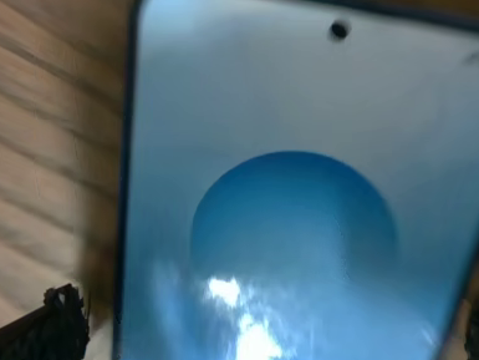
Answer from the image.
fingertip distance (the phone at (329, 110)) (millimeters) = 52
